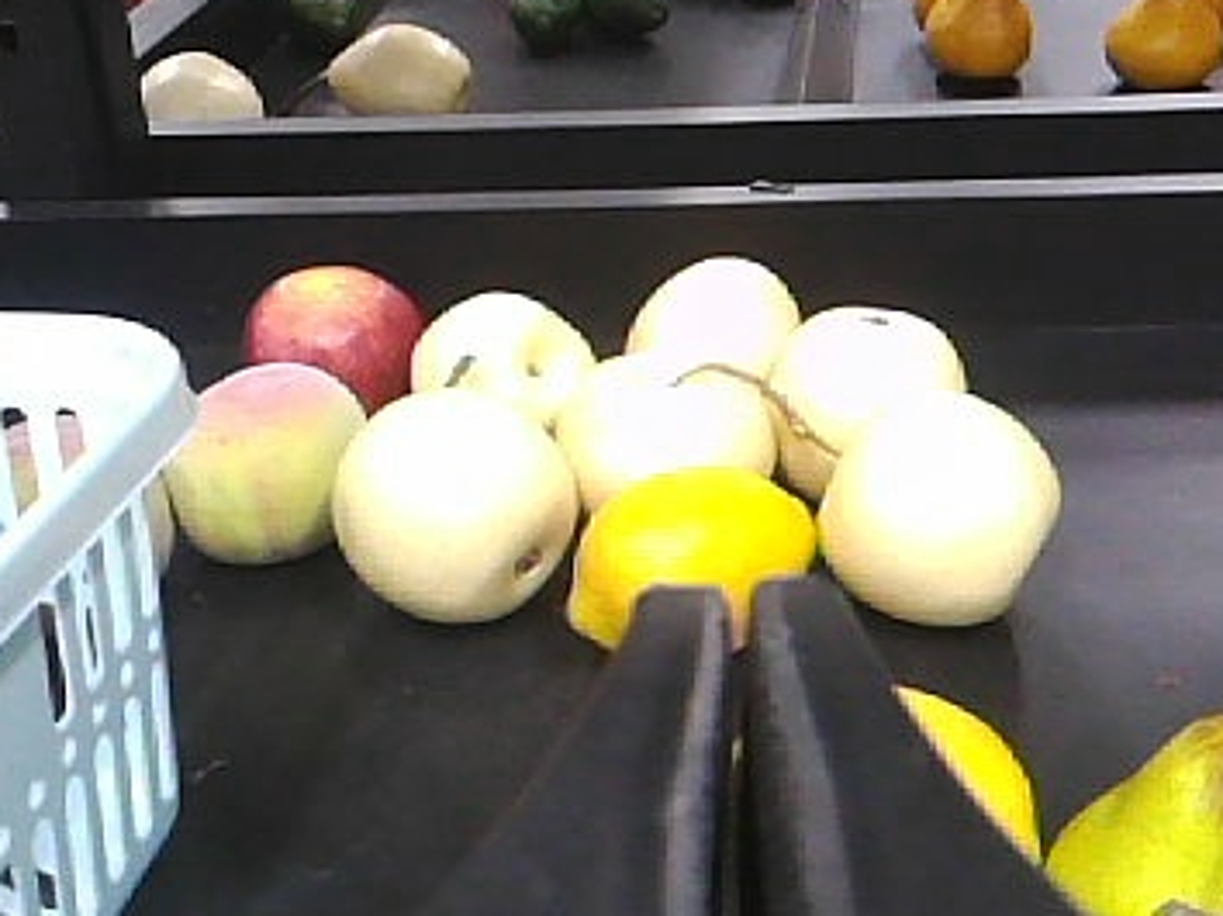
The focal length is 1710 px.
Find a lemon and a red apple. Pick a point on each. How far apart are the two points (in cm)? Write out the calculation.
Lemon: pixel (720, 527), depth ≈ 57.6 cm
Red apple: pixel (343, 319), depth ≈ 72.7 cm
Difference in the image plane ≈ 17.3 cm
Depth difference = 72.7 - 57.6 = 15.1 cm
Total distance = sqrt(difference in the image plane^2 + depth difference^2) = sqrt(17.3^2 + 15.1^2) = 23.0 cm
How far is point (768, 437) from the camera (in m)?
0.65
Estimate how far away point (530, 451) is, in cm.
60.8
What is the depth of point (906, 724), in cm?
9.7
